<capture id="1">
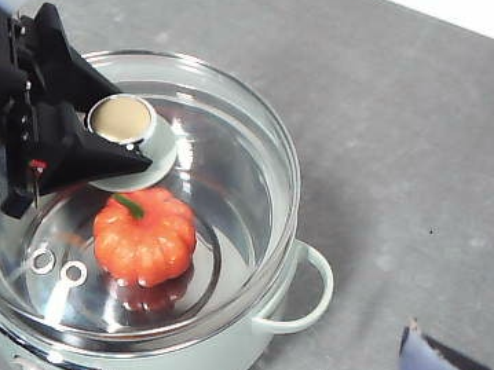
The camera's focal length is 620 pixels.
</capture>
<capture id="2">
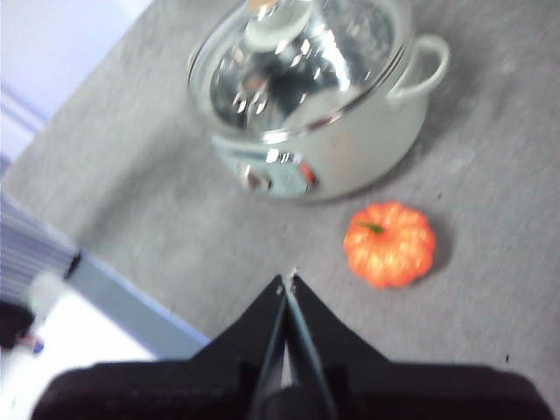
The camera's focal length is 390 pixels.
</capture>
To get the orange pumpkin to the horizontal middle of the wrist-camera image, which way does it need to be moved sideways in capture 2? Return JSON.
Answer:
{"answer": "left"}
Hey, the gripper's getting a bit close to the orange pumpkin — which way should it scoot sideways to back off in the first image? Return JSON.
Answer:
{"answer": "right"}
